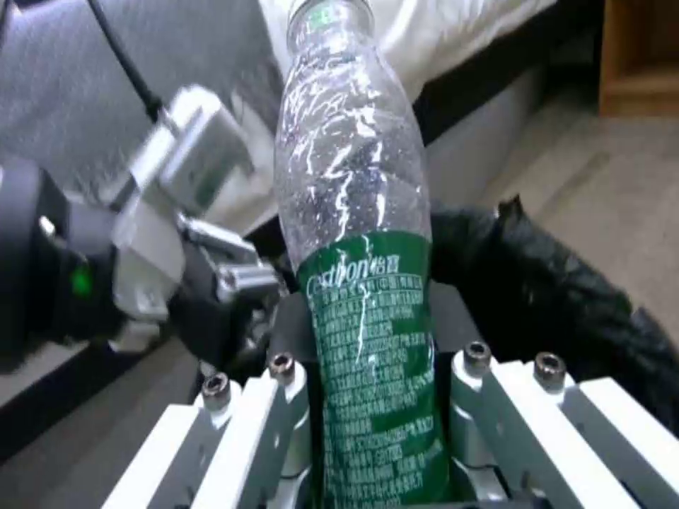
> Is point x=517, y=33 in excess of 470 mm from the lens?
Yes
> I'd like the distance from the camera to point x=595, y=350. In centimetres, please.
Approx. 16.5 cm
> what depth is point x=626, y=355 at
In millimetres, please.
Approx. 153 mm
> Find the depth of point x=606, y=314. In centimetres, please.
Approx. 16.4 cm
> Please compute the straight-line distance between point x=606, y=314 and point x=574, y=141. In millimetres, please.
Approx. 1044 mm
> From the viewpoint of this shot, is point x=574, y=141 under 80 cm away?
No
